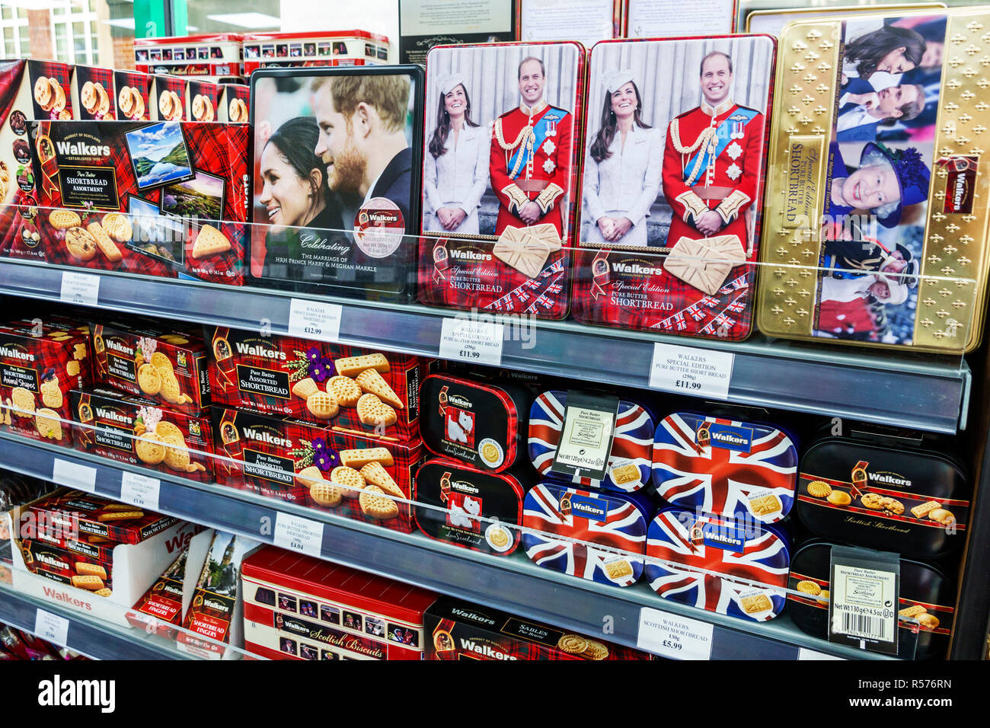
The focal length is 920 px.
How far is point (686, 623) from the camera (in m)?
0.75
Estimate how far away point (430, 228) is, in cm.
83.0
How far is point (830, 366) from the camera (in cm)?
66.9
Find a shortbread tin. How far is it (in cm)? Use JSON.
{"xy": [725, 467], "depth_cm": 75.1}
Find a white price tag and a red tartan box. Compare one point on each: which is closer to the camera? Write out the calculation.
White price tag: at (691, 371), depth ~ 70.9 cm
Red tartan box: at (141, 198), depth ~ 93.6 cm
Comparison: 70.9 < 93.6
Closer: white price tag
